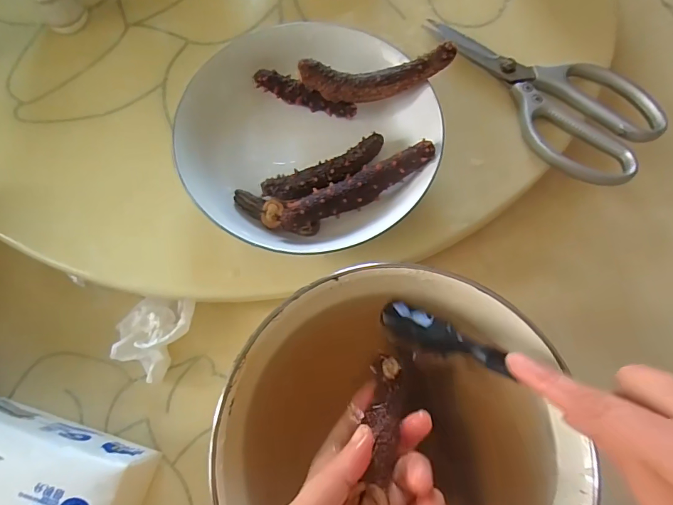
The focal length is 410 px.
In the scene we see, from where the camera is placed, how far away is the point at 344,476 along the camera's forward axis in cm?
20.1

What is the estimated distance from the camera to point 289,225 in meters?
0.27

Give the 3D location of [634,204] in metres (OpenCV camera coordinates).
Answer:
(0.258, -0.042, 0.353)

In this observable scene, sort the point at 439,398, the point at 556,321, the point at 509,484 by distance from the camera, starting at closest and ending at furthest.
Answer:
the point at 509,484
the point at 439,398
the point at 556,321

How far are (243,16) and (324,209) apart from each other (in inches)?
8.77

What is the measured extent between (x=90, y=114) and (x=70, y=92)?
0.101 feet

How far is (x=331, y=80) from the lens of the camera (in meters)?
0.29

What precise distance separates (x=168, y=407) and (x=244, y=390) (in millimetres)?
102

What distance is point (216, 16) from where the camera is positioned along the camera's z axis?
14.56 inches

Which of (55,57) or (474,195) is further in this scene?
(55,57)

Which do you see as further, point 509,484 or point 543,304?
point 543,304

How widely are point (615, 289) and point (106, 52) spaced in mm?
480

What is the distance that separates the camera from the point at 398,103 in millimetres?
314

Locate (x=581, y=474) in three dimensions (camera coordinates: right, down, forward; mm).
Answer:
(134, 121, 223)

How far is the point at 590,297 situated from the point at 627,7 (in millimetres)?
284

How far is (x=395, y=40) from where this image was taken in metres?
0.36

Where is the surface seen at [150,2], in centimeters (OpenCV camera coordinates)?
(-17.0, -22.8, 37.2)

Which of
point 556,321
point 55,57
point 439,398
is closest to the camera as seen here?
point 439,398

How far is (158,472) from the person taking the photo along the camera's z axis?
0.29 m

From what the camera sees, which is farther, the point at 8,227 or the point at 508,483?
the point at 8,227

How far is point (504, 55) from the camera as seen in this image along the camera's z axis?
343 millimetres

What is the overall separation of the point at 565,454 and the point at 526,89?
0.26m

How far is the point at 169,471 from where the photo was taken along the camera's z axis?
0.949 feet
